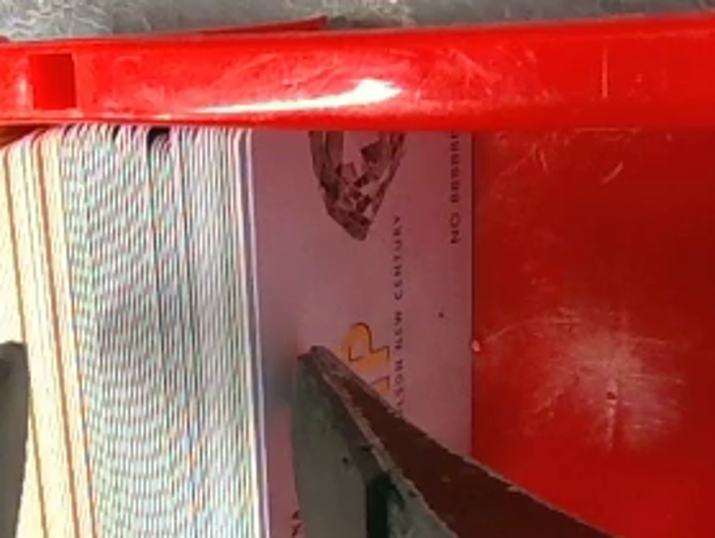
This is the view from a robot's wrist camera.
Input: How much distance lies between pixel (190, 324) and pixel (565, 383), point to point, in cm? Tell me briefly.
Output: roughly 7.5cm
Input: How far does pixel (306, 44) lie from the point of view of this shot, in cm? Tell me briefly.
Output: 10.6cm.
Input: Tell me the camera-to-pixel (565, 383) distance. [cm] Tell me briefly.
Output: I'd estimate 18.8cm.
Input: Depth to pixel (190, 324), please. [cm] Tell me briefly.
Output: It's 14.3cm away.
